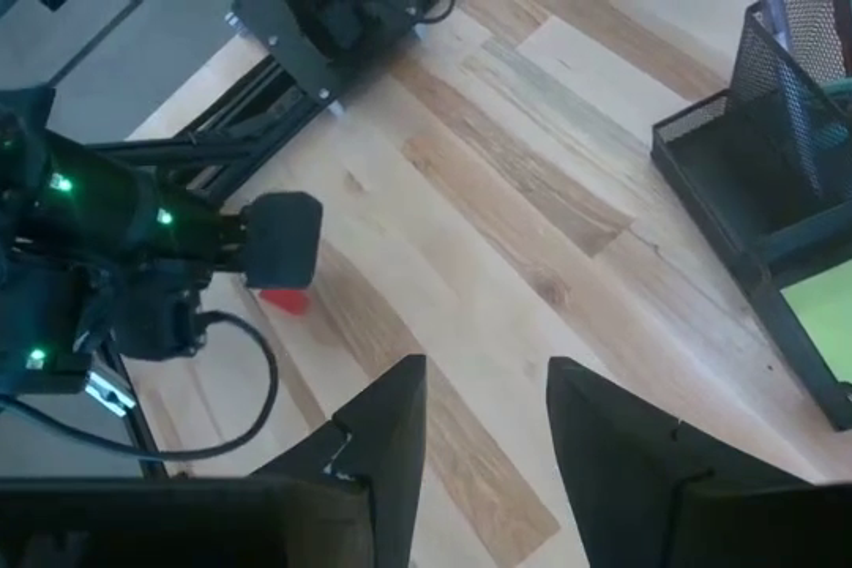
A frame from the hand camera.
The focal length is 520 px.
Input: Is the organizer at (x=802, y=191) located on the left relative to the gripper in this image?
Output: No.
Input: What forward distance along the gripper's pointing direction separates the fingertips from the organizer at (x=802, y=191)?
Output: 20.6 centimetres along the approach axis.
